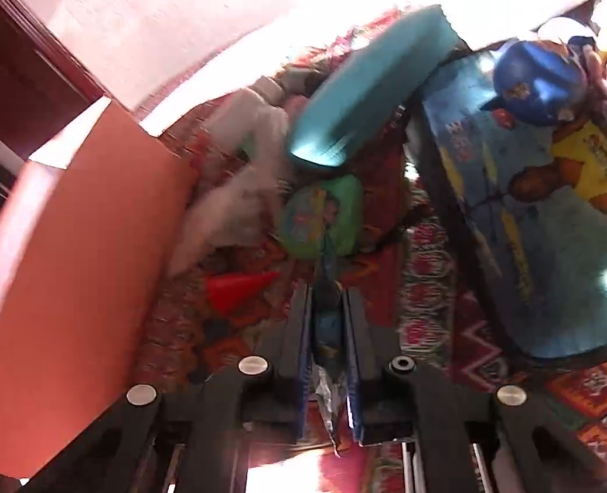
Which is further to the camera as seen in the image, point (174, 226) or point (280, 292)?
point (174, 226)

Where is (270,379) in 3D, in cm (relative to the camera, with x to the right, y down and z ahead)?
(-0.8, 3.2, 8.1)

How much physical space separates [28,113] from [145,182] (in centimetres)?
156.2

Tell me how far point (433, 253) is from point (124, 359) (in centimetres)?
26.8

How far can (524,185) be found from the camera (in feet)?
0.490

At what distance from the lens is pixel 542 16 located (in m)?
0.156

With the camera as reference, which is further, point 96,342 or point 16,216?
point 16,216

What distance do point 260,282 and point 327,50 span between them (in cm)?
25.9

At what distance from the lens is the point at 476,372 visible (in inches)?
5.68

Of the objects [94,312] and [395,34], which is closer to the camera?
[395,34]

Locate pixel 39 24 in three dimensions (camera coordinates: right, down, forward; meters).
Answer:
(-0.703, -0.537, 0.607)

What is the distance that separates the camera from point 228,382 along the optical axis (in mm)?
77

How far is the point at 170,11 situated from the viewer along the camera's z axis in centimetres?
58.1

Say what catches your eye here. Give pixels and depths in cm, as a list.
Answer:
- small packet [327,339]: 10.6 cm

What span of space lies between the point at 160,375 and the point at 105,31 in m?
0.792

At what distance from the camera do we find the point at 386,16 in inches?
12.54

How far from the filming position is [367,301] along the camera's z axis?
0.194 metres

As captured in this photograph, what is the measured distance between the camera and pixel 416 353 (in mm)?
165
